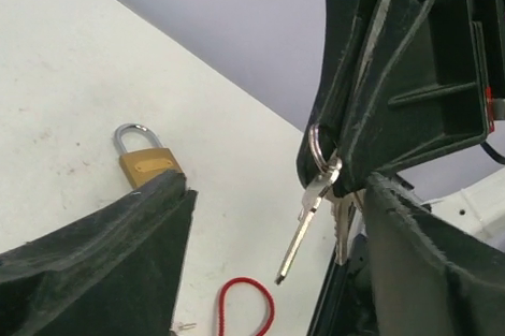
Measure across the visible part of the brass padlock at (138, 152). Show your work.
Actual span ≈ 5.8 cm
Endpoints: (119, 160), (162, 144)
Span in pixels = √((162 − 119)² + (160 − 144)²) = 46 px
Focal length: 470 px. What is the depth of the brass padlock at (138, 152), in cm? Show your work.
Distance = focal length × actual span / span in pixels = 470 × 5.8 / 46 = 59.3 cm
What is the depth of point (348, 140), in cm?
15.0
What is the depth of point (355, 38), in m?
0.18
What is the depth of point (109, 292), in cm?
8.8
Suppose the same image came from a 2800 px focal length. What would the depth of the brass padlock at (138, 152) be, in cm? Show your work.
Distance = focal length × actual span / span in pixels = 2800 × 5.8 / 46 = 353.0 cm
